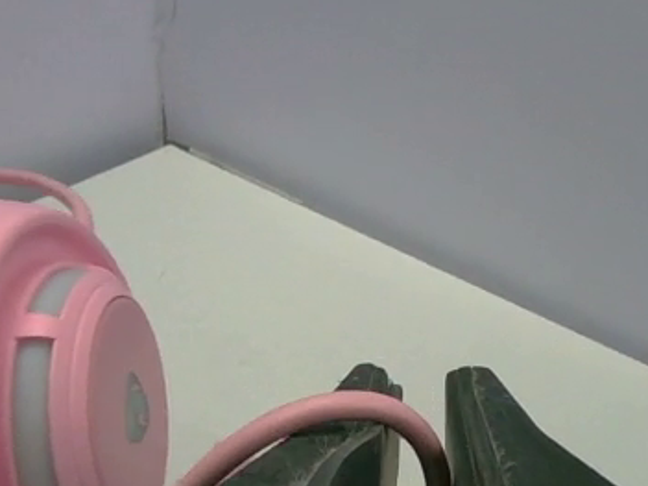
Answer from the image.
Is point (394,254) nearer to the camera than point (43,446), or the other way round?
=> point (43,446)
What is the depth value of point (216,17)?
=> roughly 89.2 centimetres
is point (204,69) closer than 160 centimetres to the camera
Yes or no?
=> yes
